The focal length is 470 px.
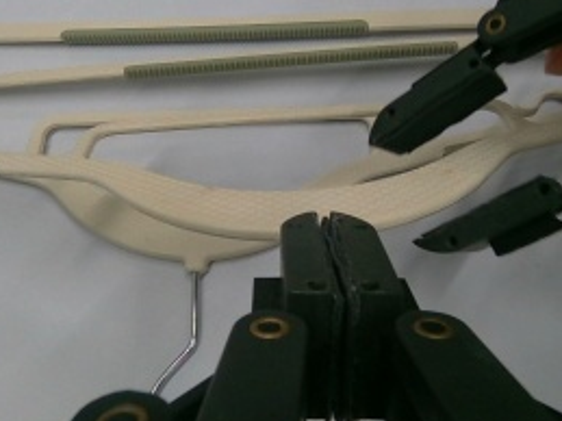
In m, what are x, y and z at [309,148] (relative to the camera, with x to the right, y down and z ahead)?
(0.012, -0.026, 0.205)

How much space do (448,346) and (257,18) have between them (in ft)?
0.681

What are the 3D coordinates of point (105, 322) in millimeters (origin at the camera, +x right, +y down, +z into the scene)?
(-65, 41, 172)

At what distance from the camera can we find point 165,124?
0.210 meters

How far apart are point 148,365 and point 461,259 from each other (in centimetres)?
12.3

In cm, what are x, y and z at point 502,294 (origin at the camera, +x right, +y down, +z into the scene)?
(8.2, 3.1, 17.4)

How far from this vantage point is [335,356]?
0.245 ft

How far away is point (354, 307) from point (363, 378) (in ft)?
0.039

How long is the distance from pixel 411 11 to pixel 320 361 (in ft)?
0.687

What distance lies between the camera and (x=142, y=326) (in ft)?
0.561

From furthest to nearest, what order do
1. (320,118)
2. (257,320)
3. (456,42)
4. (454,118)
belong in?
(456,42)
(320,118)
(454,118)
(257,320)

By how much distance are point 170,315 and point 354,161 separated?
0.098 metres

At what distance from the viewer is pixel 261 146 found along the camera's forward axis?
20.6 cm

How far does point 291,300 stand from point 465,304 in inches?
4.80

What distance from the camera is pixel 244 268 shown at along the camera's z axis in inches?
7.10

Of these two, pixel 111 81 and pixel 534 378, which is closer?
pixel 534 378

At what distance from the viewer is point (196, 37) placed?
0.758 ft

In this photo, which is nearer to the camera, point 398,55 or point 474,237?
point 474,237

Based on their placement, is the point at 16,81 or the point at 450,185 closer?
the point at 450,185

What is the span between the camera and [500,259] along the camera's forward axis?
18.0 cm

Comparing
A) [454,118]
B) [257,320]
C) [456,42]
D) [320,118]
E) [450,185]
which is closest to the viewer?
[257,320]

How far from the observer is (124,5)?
0.809 ft

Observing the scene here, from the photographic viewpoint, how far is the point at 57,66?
22.9 cm
